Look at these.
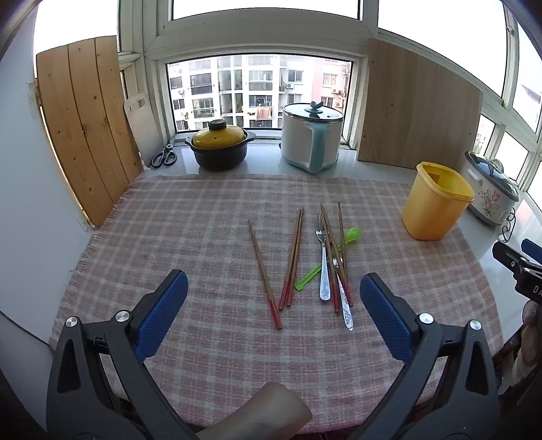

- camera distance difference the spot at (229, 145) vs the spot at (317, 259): 15.1 cm
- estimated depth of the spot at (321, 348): 23.7 cm
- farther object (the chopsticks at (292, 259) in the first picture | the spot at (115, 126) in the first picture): the spot at (115, 126) in the first picture
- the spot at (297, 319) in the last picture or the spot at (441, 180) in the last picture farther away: the spot at (441, 180) in the last picture
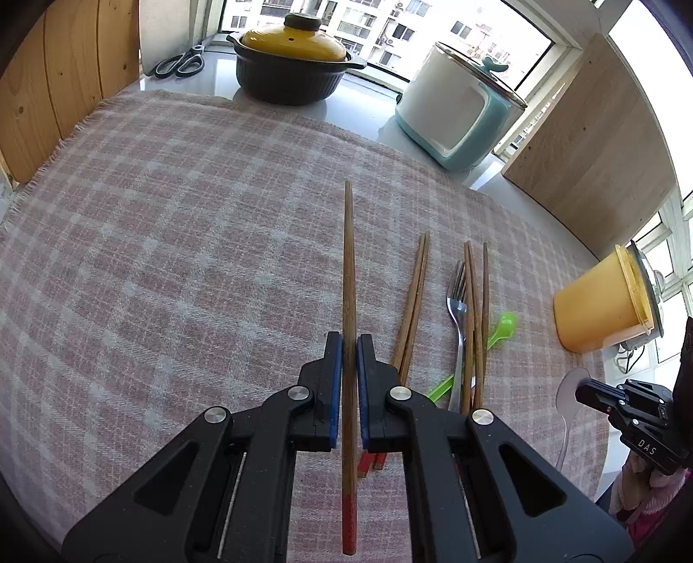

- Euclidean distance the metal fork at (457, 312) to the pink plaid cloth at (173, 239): 24.8 cm
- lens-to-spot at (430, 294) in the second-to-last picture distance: 28.0 cm
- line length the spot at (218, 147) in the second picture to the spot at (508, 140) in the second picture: 53.6 cm
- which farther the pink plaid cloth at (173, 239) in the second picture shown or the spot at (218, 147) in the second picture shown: the spot at (218, 147) in the second picture shown
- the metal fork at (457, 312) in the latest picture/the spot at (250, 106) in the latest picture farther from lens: the spot at (250, 106) in the latest picture
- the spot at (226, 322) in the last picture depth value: 16.1 cm
